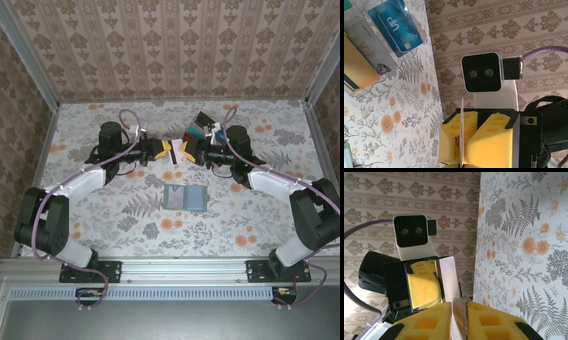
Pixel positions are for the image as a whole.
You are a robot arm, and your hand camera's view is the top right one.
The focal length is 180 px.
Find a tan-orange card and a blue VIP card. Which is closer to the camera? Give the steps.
Tan-orange card: at (348, 60), depth ≈ 25.1 cm
Blue VIP card: at (396, 23), depth ≈ 27.7 cm
Depths: 25.1 < 27.7
Closer to the camera: tan-orange card
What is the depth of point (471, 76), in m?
0.198
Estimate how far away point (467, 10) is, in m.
0.676
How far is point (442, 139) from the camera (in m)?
0.142
